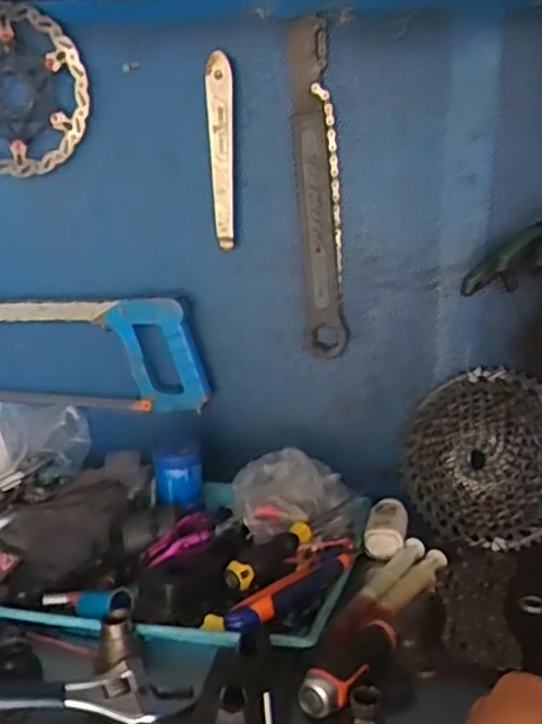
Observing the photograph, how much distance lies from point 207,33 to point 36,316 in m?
0.383

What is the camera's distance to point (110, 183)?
847mm

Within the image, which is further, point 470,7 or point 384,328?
point 384,328

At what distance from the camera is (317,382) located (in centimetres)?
81.3

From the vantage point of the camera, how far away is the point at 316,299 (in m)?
0.791

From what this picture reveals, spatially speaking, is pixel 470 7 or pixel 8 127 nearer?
pixel 470 7

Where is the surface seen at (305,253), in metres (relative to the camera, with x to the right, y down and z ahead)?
(0.039, -0.118, 0.776)

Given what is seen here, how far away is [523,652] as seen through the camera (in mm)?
566

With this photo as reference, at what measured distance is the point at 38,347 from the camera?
909mm

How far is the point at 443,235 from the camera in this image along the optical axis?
74.8 centimetres

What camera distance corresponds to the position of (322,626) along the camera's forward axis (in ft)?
1.907

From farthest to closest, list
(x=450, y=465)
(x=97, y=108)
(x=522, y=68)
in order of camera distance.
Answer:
(x=97, y=108) → (x=450, y=465) → (x=522, y=68)

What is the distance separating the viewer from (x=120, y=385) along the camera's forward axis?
2.859ft

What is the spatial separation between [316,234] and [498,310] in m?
0.212

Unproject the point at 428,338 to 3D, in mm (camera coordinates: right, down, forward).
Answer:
(177, -25, 779)

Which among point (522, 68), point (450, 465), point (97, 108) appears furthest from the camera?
point (97, 108)

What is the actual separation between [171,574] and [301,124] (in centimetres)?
46.8

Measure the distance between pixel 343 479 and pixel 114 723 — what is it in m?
0.397

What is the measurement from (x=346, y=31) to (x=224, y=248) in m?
0.254

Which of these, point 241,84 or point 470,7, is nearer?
point 470,7

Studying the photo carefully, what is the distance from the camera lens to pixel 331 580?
67.1 centimetres

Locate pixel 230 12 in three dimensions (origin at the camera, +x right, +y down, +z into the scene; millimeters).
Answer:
(-39, -350, 735)

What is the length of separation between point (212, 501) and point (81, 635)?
0.953 feet
